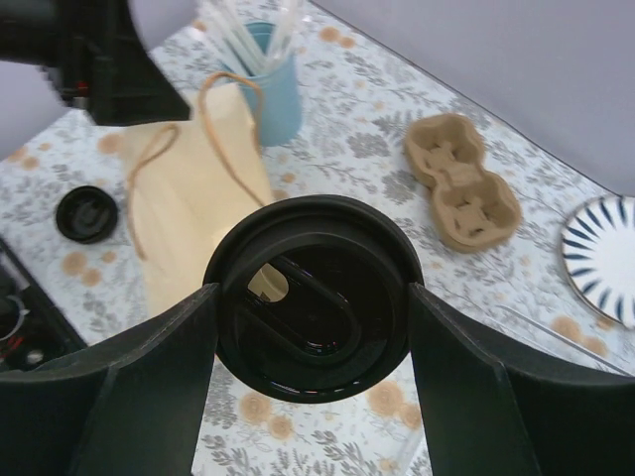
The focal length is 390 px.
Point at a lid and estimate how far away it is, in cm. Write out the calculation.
Position in the image: (312, 297)
Endpoints: (297, 197), (335, 401)
Size in the image = √((335 - 297)² + (401 - 197)²) = 208 px
Actual size ≈ 8.1 cm
Distance = focal length × actual size / size in the image = 390 × 8.1 / 208 = 15.2 cm
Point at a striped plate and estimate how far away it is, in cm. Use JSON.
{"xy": [600, 258], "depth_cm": 55.6}
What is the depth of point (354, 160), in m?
0.642
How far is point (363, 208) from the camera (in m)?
0.144
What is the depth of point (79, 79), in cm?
27.1
